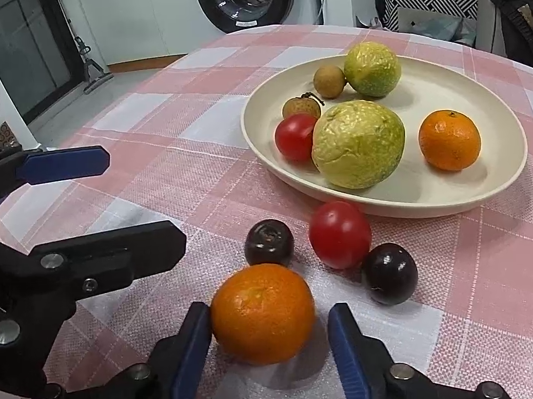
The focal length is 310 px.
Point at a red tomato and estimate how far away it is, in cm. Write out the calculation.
Location: (338, 229)
Opposite edges: (319, 207), (360, 261)
Size in pixels = sqrt((360 - 319)^2 + (261 - 207)^2) = 68 px
True size: about 2.4 cm
Distance = focal length * true size / size in pixels = 310 * 2.4 / 68 = 10.9 cm
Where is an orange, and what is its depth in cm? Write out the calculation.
Location: (264, 305)
Opposite edges: (212, 320), (314, 308)
Size in pixels = sqrt((314 - 212)^2 + (320 - 308)^2) = 103 px
True size: about 3.4 cm
Distance = focal length * true size / size in pixels = 310 * 3.4 / 103 = 10.2 cm
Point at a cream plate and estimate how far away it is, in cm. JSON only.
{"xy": [415, 192], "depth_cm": 13.8}
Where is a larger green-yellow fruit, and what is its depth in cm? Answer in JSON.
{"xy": [372, 69], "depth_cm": 17.2}
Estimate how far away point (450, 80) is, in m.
0.179
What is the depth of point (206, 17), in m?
1.138
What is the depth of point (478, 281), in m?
0.105
